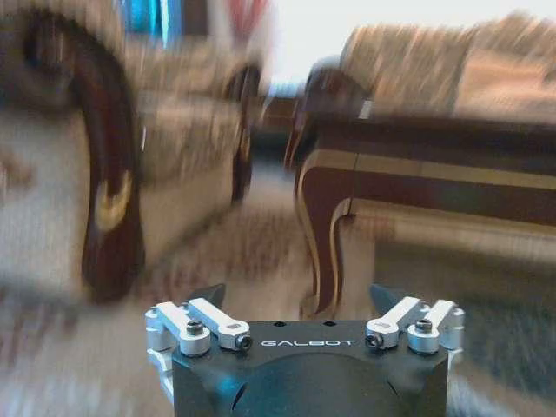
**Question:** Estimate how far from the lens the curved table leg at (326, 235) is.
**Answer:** It's 66.9cm away.

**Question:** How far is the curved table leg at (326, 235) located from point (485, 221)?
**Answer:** About 27.1cm.

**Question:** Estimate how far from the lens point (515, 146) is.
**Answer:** About 49.3cm from the camera.

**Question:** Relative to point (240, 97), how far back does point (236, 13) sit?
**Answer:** About 86.8cm further away.

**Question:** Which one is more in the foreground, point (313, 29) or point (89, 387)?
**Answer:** The closer one is point (89, 387).

